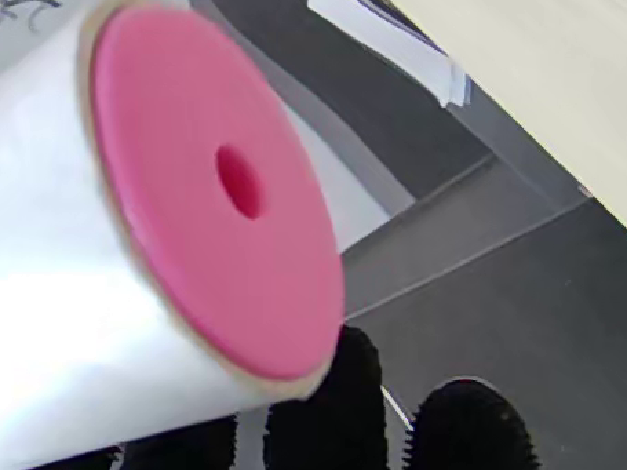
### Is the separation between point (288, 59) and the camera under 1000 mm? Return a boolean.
true

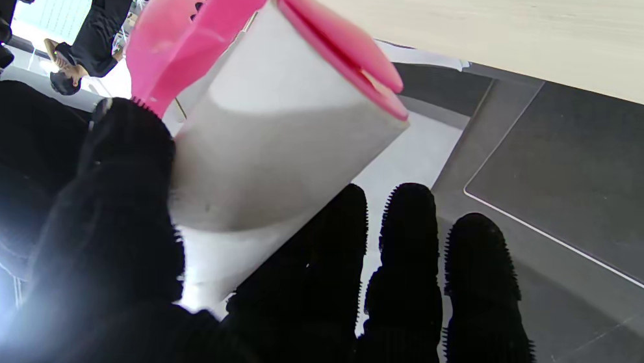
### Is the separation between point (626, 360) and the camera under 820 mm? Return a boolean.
true

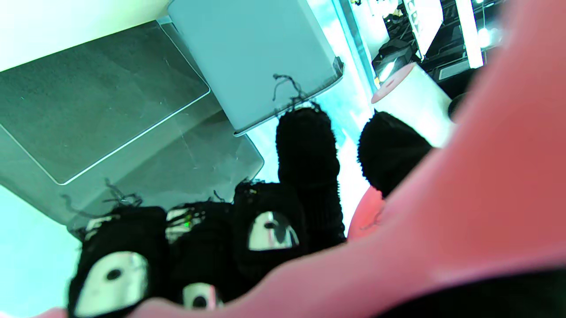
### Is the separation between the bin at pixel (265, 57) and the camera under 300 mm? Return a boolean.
false

